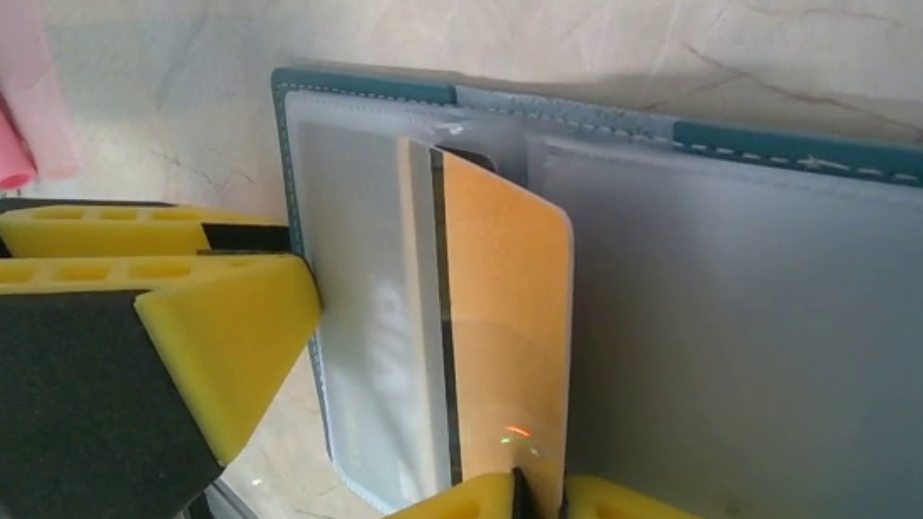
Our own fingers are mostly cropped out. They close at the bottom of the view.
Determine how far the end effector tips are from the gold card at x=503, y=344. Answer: The gap from the gripper tips to the gold card at x=503, y=344 is around 2.4 cm.
